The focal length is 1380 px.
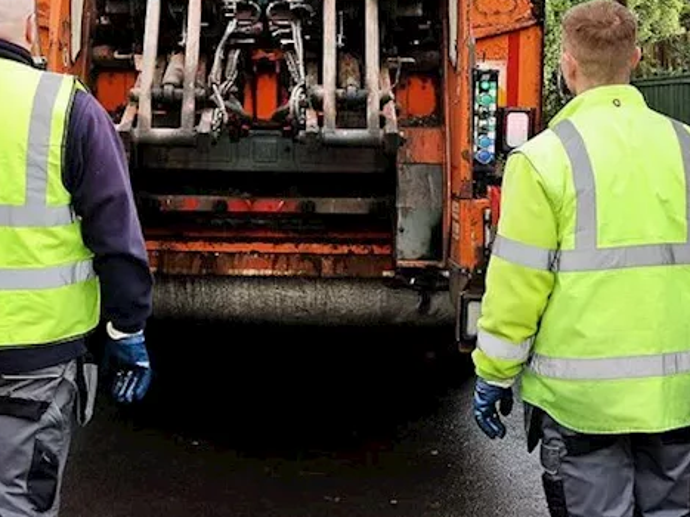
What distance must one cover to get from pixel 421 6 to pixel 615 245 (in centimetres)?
287

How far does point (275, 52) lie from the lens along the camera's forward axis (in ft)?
18.3

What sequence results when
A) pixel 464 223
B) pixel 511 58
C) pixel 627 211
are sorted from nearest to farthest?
pixel 627 211 < pixel 464 223 < pixel 511 58

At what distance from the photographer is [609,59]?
327 centimetres

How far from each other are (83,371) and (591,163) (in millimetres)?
1374

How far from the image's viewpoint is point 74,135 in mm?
3303

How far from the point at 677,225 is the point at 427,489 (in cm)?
258

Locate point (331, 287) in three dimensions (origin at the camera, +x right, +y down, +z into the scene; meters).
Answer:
(-0.05, 0.11, 5.54)

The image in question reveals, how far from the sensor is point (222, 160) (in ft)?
17.8

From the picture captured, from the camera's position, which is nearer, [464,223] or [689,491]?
[689,491]

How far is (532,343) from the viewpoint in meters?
3.21

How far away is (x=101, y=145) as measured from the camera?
332cm

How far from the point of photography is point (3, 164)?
323 centimetres

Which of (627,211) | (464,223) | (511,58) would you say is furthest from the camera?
(511,58)

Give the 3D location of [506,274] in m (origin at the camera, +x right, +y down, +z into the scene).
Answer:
(0.37, 0.03, 3.13)

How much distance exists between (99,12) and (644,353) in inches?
133

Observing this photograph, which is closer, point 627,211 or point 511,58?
point 627,211

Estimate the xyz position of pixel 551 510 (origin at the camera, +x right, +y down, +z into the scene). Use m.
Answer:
(0.48, 0.59, 3.26)

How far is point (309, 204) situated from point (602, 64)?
7.76 feet

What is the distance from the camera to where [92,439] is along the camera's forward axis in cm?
617

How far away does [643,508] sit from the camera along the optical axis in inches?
129

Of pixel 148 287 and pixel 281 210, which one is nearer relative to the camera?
pixel 148 287

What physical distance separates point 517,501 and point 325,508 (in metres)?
0.75
